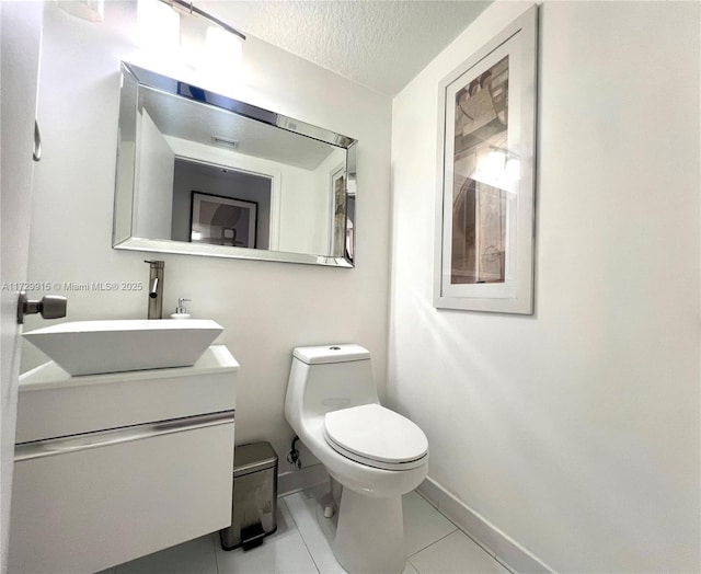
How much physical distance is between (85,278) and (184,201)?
0.46 metres

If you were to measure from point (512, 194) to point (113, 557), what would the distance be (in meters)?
1.71

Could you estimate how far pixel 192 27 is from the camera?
3.95ft

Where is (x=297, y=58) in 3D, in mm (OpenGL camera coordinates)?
(-273, 1173, -1433)

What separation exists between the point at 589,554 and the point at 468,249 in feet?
3.48

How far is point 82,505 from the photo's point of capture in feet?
2.42

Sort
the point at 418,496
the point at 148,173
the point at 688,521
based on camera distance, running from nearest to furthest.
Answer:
the point at 688,521 → the point at 148,173 → the point at 418,496

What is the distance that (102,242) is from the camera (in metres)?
1.04

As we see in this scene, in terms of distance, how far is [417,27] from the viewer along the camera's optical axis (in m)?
1.27

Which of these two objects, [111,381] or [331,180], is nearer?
[111,381]

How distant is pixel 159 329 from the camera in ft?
2.60

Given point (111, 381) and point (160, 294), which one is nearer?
point (111, 381)

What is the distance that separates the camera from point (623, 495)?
0.77 metres

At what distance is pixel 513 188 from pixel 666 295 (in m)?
0.56

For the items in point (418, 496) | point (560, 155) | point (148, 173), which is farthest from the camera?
point (418, 496)

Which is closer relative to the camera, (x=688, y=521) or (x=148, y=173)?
(x=688, y=521)

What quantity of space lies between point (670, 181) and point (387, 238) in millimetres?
1145

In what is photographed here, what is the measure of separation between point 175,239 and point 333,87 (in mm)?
1155

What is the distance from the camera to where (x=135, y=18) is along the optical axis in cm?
111

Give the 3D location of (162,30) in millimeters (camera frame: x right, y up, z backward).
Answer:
(-747, 1021, -1109)

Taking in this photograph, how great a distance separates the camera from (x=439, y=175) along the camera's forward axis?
53.9 inches

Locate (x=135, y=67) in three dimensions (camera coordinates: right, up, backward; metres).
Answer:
(-0.83, 0.85, -1.08)

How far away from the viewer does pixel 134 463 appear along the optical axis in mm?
786
